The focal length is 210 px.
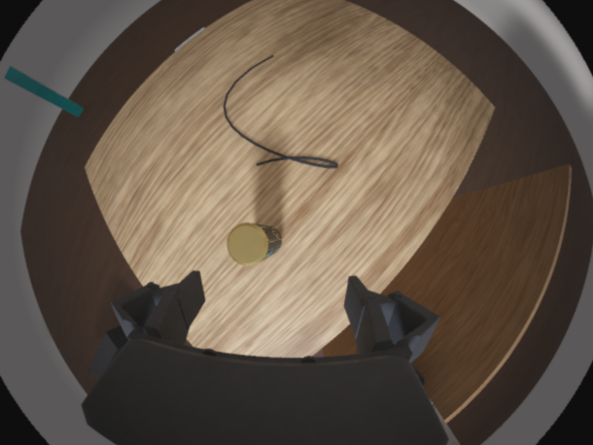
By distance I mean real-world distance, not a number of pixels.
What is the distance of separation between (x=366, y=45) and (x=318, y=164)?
0.390 meters

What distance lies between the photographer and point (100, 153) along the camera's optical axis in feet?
1.378

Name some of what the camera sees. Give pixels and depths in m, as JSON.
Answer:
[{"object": "can", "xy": [253, 243], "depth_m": 0.239}]

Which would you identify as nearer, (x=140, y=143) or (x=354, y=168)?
(x=354, y=168)

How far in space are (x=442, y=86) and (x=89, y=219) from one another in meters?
2.543

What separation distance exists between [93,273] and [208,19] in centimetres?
285.2

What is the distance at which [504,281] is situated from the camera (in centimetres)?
32.2

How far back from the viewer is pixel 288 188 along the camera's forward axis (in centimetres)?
37.5

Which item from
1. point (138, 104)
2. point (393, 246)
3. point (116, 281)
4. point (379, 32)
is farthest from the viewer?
point (116, 281)

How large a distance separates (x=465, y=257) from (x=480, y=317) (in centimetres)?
27.1

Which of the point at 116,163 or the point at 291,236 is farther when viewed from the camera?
the point at 116,163

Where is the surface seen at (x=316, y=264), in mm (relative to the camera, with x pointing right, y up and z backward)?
(36, -76, -365)

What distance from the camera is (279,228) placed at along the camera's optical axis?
0.373 m

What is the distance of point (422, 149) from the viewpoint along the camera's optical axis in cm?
36.2

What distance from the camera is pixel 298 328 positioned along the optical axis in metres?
0.361

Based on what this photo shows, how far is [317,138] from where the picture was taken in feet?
1.235

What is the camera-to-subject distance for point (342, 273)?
0.362m

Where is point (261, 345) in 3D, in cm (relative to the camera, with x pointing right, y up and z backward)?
(-6.9, -24.9, -36.4)
